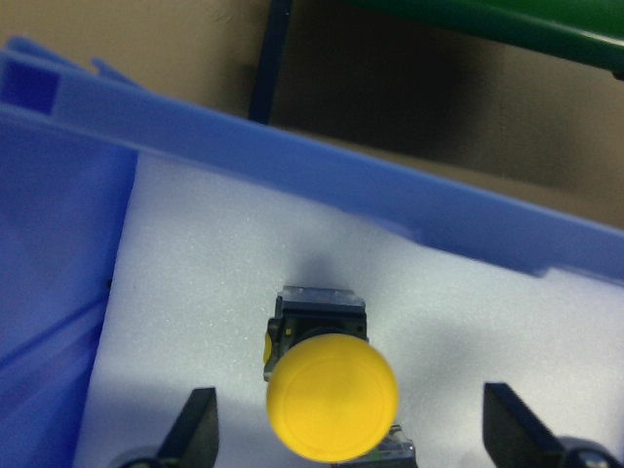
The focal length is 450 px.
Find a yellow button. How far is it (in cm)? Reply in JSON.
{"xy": [332, 392], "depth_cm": 12.7}
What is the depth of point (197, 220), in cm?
20.0
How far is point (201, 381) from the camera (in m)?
0.209
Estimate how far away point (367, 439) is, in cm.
13.0
